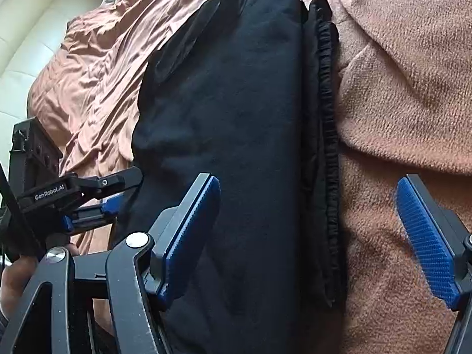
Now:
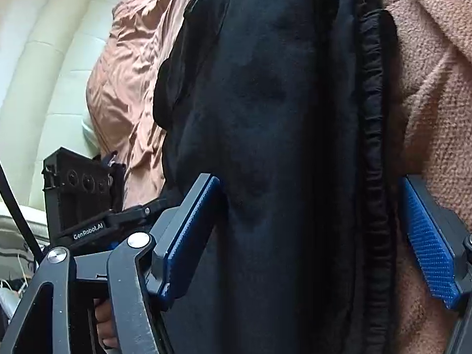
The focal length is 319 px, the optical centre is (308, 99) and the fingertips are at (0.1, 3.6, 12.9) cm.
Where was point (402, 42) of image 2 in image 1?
[341, 42]
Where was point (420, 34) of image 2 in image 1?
[353, 38]
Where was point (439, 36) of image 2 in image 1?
[364, 37]
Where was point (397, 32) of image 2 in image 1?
[338, 38]
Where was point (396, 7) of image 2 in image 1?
[340, 25]
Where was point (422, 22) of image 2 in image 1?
[355, 32]
